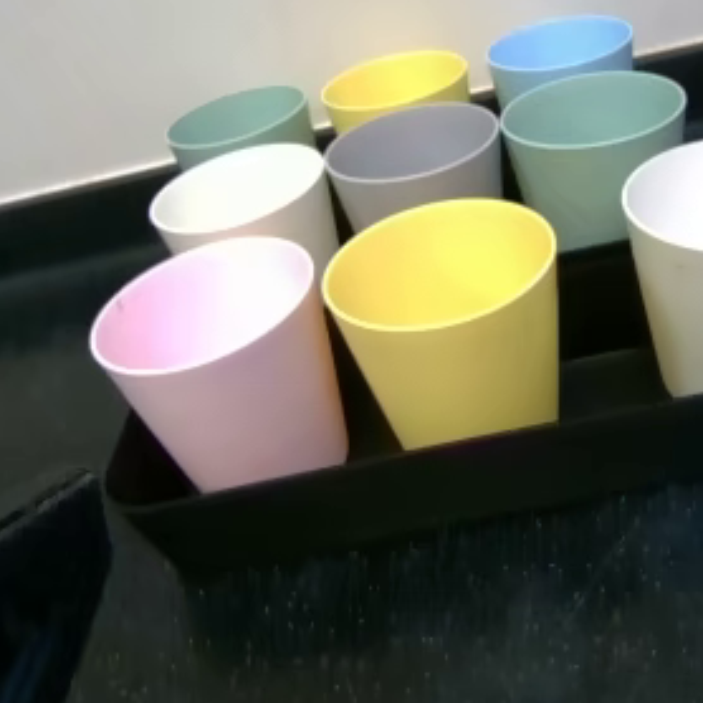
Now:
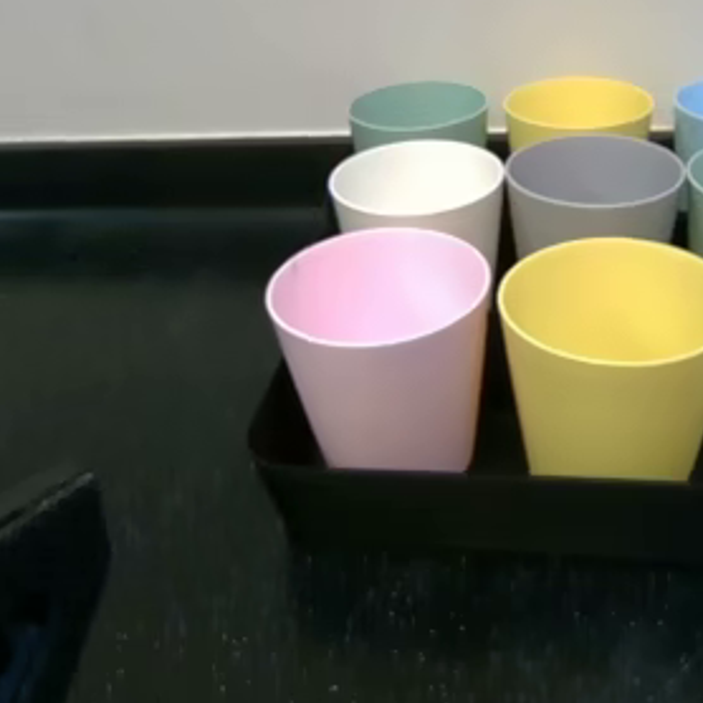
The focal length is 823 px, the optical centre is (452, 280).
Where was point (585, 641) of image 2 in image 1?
[482, 601]
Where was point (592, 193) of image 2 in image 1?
[421, 164]
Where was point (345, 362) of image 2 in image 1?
[184, 388]
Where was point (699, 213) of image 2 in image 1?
[518, 162]
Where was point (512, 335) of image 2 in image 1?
[341, 322]
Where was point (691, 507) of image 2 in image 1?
[558, 444]
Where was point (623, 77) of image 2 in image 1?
[434, 45]
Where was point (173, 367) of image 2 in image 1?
[39, 435]
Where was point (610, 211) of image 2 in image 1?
[430, 178]
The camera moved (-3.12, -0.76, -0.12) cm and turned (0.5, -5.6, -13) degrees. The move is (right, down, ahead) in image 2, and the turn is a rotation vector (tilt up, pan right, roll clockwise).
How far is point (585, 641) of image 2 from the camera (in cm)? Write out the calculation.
Same point in image 1: (482, 601)
Lens distortion: small
With the camera's turn undone = (482, 601) rotated by (-0.5, 5.6, 13) degrees = (488, 618)
Shift in x = 488 - 585 = -97 px
Pixels from centre = 488 - 452 = 36 px
Depth = (focal length * move right - pixels from centre * move ahead) / shift = (823 * (-3.12) - 36 * (-0.12)) / (-97) = (-2567.76 - (-4.32)) / (-97) = -2563.44 / (-97) = 26.4 cm
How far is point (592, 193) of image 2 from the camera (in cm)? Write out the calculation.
Same point in image 1: (421, 164)
Lens distortion: small
With the camera's turn undone = (421, 164) rotated by (-0.5, 5.6, 13) degrees = (527, 176)
Shift in x = 527 - 592 = -65 px
Pixels from centre = 527 - 452 = 75 px
Depth = (focal length * move right - pixels from centre * move ahead) / shift = (823 * (-3.12) - 75 * (-0.12)) / (-65) = (-2567.76 - (-9)) / (-65) = -2558.76 / (-65) = 39.4 cm
